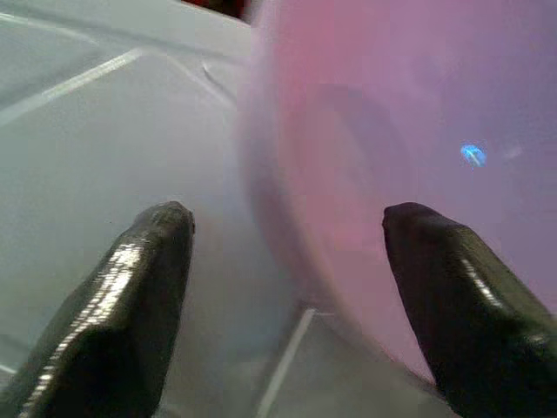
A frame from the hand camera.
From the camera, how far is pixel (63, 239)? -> 3.6 inches
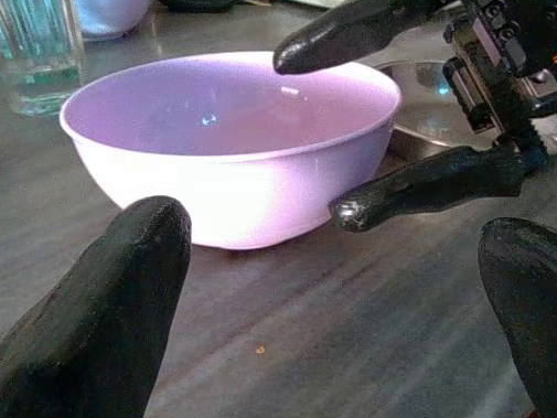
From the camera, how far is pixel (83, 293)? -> 2.6 inches
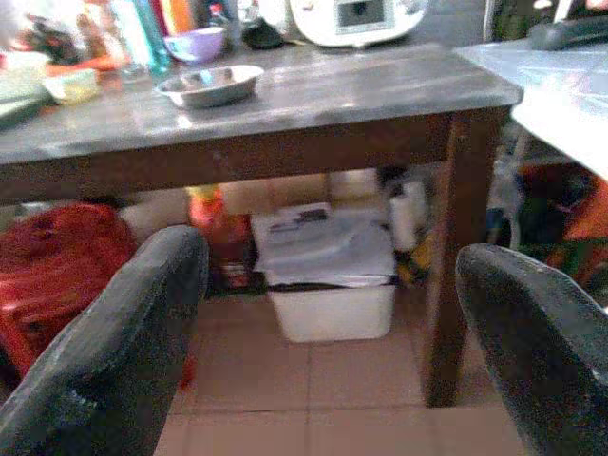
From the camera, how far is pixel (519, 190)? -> 33.5 inches
